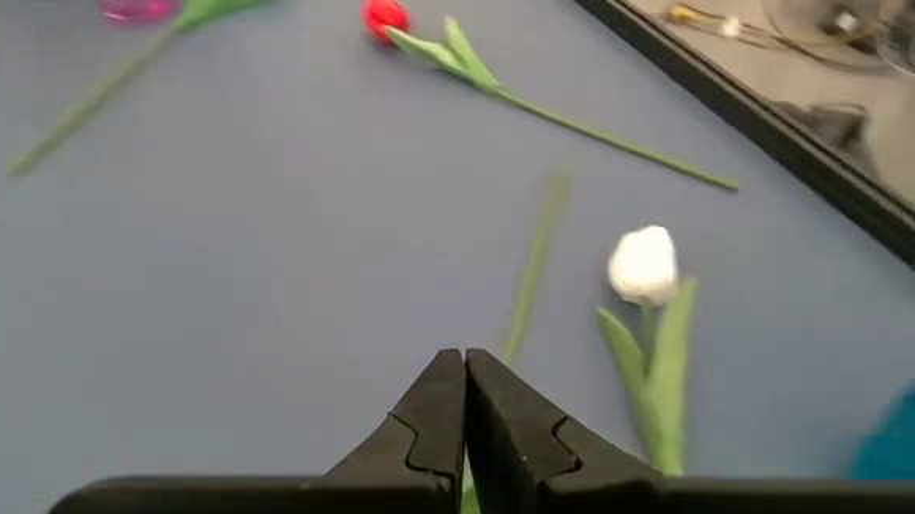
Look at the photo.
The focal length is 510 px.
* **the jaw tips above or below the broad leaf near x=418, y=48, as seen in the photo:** below
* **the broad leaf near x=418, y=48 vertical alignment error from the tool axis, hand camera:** up: 9.3 cm
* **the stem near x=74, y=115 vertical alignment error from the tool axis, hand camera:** up: 4.4 cm
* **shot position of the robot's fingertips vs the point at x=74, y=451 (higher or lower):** higher
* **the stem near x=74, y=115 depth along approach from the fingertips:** 30.1 cm
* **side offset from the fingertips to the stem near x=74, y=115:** left: 26.8 cm
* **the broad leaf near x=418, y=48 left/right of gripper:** left
